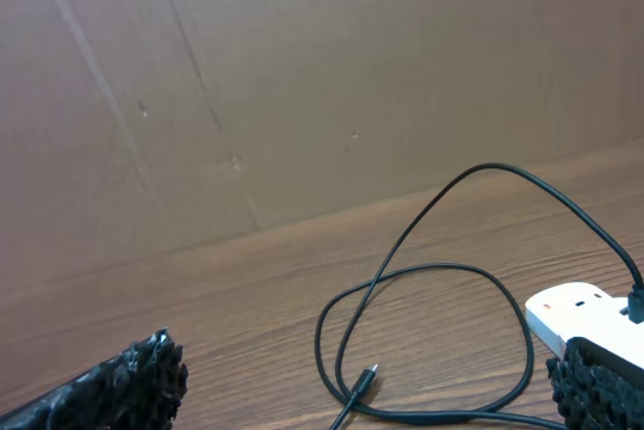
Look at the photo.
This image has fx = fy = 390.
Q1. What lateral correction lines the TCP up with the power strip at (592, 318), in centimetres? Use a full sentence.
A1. Lining my fingers up with the power strip at (592, 318) takes a sideways move of 14.5 centimetres to the right.

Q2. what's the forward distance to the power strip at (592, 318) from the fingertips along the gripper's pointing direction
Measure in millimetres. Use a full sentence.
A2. The fingertips would come level with the power strip at (592, 318) after a forward move of 136 millimetres.

